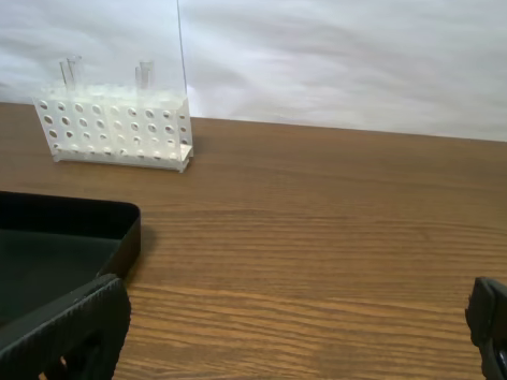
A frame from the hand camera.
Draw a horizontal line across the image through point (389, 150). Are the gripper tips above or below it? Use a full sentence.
In the image, the gripper tips are below point (389, 150).
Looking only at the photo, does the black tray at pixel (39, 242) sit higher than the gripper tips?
Yes.
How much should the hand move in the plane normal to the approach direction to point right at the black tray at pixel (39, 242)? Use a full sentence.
To center the black tray at pixel (39, 242) on the tool axis, the gripper moves 10.1 inches to the left and 5.2 inches down.
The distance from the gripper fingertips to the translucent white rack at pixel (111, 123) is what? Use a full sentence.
Right now, the translucent white rack is 16.8 inches from the gripper tips.
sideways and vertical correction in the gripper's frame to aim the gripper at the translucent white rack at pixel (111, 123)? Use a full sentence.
Aligning the claw with the translucent white rack at pixel (111, 123) in the end effector's frame takes 9.4 inches to the left and 2.4 inches down.
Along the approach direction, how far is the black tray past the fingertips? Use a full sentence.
Only counting the approach direction, the black tray is forward of the fingertip plane by 7.8 inches.
